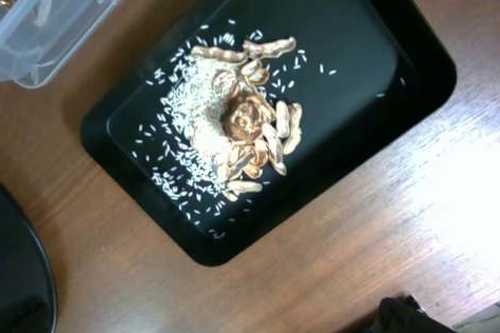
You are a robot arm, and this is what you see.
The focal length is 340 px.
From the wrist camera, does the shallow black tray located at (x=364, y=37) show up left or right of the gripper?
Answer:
Pretty sure it's right.
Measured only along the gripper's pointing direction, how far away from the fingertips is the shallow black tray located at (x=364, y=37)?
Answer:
That'd be 243 mm.
